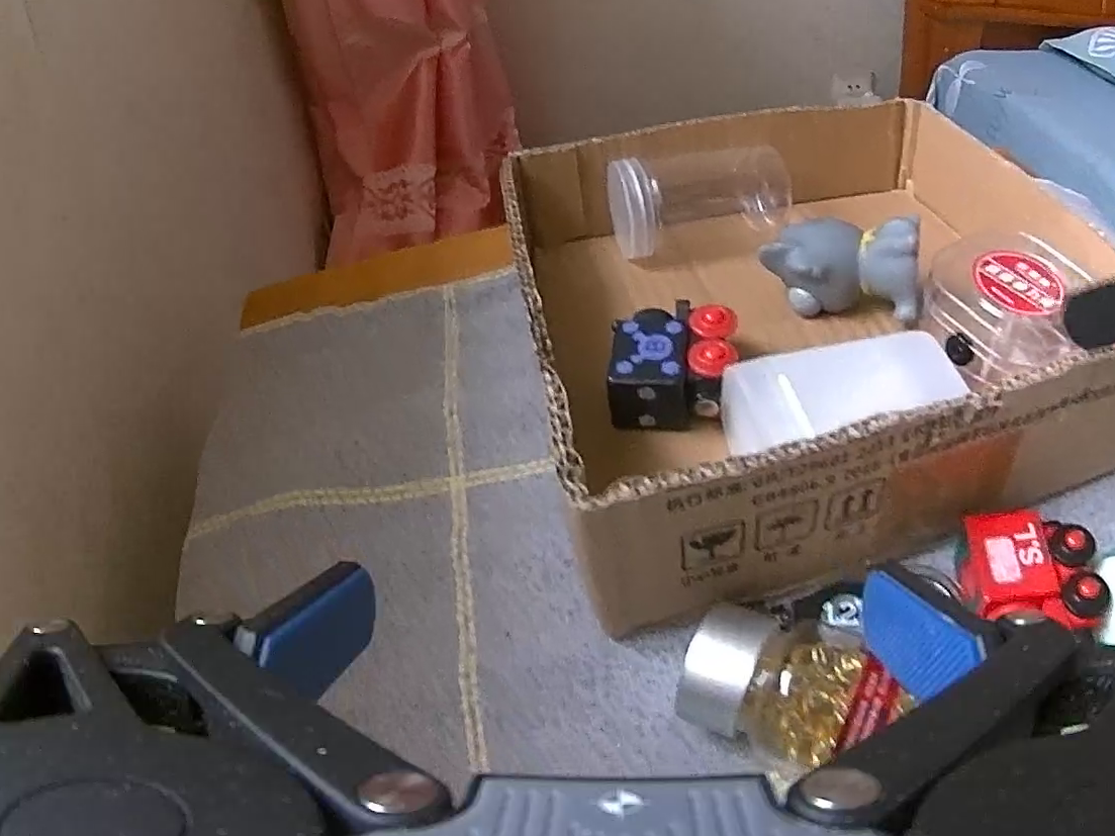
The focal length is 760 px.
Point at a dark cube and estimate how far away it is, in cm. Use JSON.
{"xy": [647, 376], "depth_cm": 27.9}
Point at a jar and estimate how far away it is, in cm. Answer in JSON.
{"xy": [805, 691], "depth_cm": 19.1}
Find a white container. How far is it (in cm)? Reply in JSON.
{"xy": [793, 394], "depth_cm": 25.0}
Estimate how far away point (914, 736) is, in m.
0.067
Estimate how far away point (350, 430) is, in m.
0.336
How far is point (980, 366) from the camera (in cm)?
28.1
